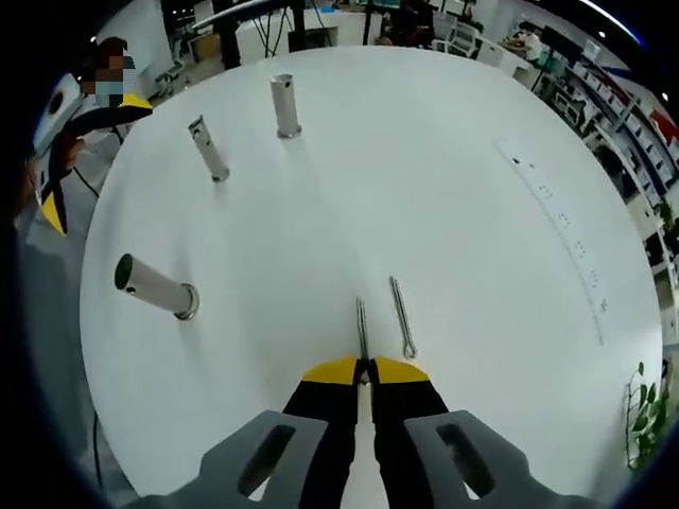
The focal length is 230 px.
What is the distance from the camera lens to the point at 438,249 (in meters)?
0.154

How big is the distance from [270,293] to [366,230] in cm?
7.8

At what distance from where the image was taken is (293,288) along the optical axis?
137mm

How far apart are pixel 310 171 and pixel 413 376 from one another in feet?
0.545

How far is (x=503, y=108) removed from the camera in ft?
0.935

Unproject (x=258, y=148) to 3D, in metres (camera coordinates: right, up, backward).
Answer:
(-0.093, 0.108, -0.187)

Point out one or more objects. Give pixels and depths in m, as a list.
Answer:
- thin silver cotter pin [361, 323]: 0.131 m

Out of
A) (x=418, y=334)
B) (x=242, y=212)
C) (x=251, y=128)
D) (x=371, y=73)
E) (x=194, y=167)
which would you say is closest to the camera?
(x=418, y=334)

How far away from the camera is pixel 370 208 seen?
6.45 inches

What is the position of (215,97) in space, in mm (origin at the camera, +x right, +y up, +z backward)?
(-229, 269, -246)

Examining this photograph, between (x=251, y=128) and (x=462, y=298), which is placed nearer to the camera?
(x=462, y=298)

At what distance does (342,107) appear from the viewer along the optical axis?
221 mm

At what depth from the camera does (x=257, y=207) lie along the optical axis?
0.159 m

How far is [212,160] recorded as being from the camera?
0.485ft

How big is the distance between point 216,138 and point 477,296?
0.302 metres

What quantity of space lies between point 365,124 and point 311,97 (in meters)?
0.098

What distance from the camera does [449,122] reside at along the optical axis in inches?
8.91
